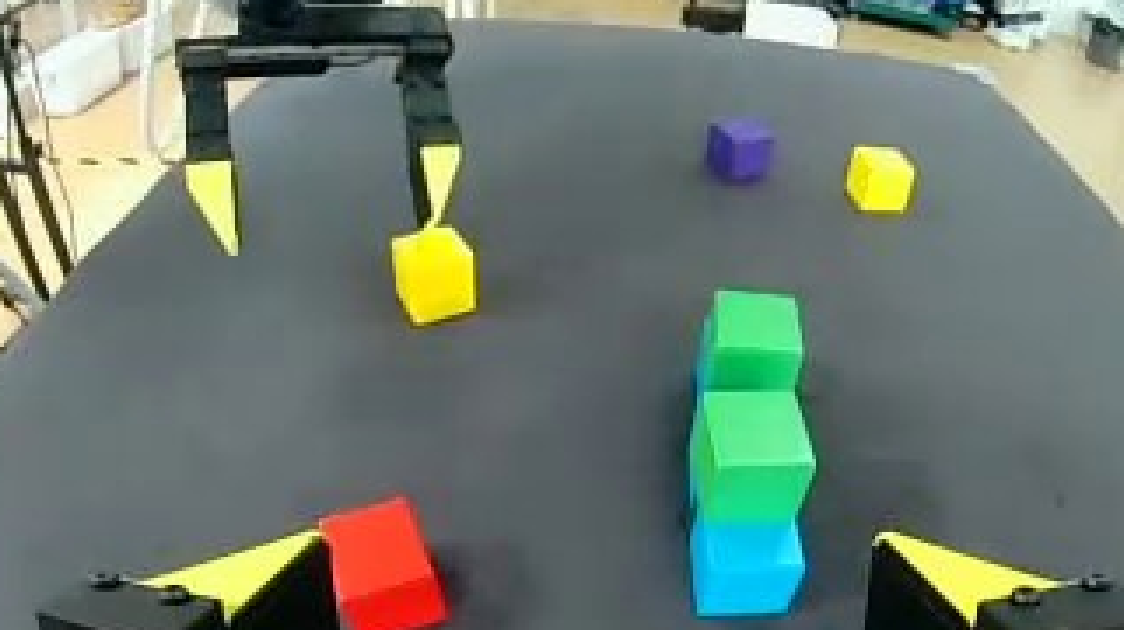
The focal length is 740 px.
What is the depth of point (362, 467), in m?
0.26
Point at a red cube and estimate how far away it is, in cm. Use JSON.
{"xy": [383, 572], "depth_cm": 19.2}
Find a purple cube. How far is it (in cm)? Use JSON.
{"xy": [740, 145], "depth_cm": 43.8}
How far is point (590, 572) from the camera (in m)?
0.23
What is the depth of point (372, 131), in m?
0.48
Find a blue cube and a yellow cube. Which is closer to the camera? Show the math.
Blue cube: pixel (751, 572), depth ≈ 20.8 cm
Yellow cube: pixel (432, 260), depth ≈ 31.7 cm
Comparison: 20.8 < 31.7
Closer to the camera: blue cube
